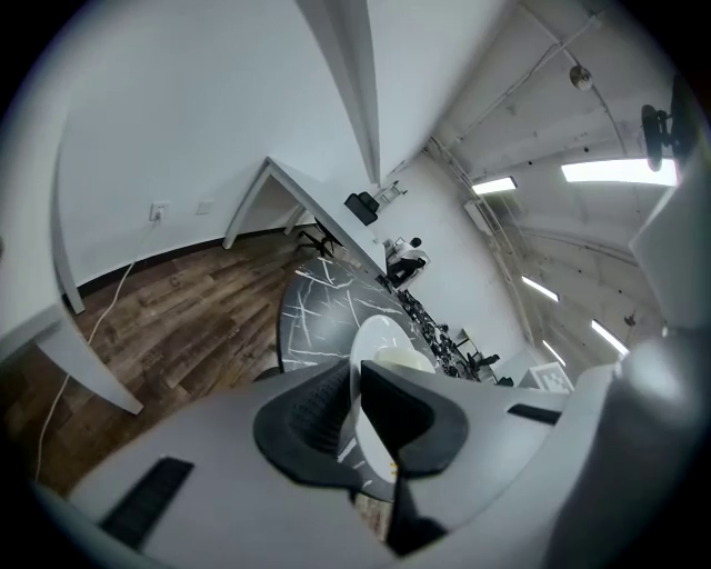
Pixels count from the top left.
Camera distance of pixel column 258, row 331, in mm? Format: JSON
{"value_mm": 921}
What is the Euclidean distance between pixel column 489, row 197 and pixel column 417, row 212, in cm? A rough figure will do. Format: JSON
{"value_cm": 193}
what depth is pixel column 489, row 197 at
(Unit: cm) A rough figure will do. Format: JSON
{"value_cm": 327}
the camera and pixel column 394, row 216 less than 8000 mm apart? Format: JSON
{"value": true}
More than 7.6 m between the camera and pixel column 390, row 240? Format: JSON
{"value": false}
